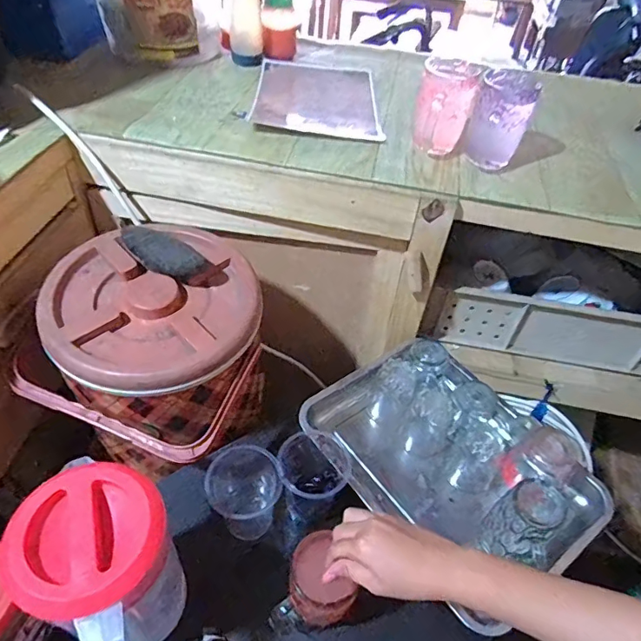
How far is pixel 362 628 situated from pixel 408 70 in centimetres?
94.8

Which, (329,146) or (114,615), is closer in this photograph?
(114,615)

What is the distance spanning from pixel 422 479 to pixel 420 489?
0.016 meters

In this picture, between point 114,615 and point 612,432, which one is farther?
point 612,432

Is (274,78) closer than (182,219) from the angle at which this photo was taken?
No

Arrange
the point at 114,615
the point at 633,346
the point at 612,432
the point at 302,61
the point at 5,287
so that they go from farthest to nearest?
1. the point at 612,432
2. the point at 302,61
3. the point at 633,346
4. the point at 5,287
5. the point at 114,615

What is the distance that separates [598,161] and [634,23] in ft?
6.717

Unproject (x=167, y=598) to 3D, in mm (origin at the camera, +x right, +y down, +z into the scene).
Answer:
(-168, 305, 522)

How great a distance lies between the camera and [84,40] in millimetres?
891

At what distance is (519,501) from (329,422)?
287mm

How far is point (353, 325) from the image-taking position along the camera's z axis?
91.4 cm

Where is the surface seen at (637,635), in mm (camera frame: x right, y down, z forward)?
(241, 240, 364)

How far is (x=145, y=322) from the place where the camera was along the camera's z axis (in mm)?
615

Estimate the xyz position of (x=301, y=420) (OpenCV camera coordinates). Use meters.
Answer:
(-0.028, 0.150, 0.719)

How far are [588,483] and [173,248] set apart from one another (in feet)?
2.122

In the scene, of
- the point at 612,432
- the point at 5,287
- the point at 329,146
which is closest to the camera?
the point at 5,287

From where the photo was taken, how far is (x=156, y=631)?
508 millimetres

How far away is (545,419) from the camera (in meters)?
0.920

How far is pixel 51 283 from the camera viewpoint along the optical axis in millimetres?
629

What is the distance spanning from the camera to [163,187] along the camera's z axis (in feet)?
2.494

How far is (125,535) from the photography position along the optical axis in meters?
0.408

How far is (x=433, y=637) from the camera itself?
1.801 feet

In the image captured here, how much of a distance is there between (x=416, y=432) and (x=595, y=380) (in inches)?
15.72
